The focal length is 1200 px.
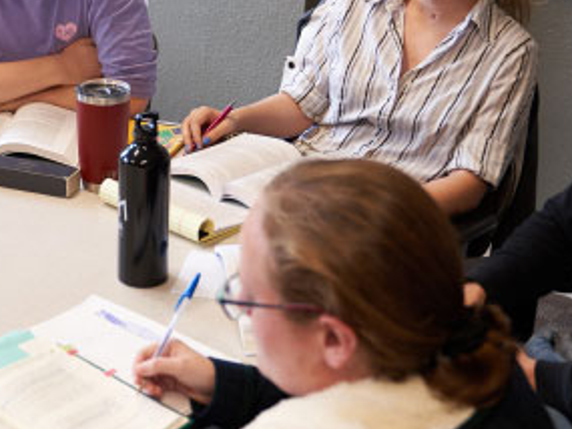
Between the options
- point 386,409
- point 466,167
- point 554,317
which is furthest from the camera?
point 554,317

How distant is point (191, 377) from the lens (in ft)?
4.73

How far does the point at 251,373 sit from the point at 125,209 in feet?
1.09

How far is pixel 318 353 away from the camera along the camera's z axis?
3.68ft

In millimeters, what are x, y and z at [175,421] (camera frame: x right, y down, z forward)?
(-129, 240, 1409)

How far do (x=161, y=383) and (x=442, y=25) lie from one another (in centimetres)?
109

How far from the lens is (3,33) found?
2.40 m

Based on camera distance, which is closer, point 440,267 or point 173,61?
point 440,267

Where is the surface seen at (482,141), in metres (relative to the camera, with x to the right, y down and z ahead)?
(0.34, -0.13, 2.18)

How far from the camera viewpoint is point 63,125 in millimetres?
2190

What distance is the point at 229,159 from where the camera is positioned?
6.78 feet

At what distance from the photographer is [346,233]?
42.3 inches

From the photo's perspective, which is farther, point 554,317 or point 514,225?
point 554,317

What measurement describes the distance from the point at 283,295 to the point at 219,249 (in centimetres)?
70

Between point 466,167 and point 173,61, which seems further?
point 173,61

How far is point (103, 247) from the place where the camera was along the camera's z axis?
1.82 m

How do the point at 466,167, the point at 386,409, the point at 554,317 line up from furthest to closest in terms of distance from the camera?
the point at 554,317, the point at 466,167, the point at 386,409

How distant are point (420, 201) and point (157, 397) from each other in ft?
1.65

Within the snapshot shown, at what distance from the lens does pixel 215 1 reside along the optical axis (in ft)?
11.8

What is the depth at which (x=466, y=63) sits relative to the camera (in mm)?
2236

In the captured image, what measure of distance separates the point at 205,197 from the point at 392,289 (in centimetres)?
98

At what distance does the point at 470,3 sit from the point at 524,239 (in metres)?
0.53

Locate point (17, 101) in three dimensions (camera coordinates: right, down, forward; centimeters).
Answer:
(-52, -22, 227)
